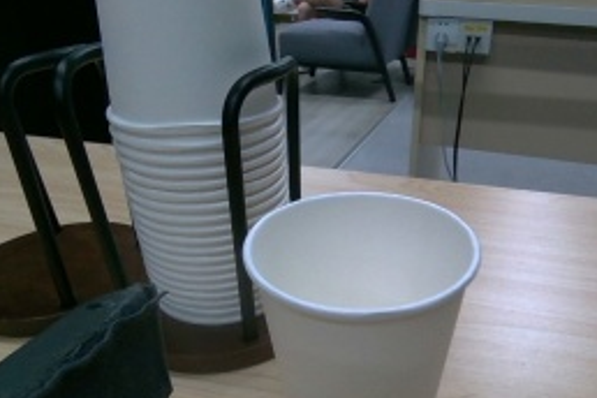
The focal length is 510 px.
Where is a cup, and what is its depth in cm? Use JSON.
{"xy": [364, 332], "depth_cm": 13.5}
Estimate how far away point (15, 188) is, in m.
0.410
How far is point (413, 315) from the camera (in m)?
0.135
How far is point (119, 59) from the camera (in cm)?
19.2
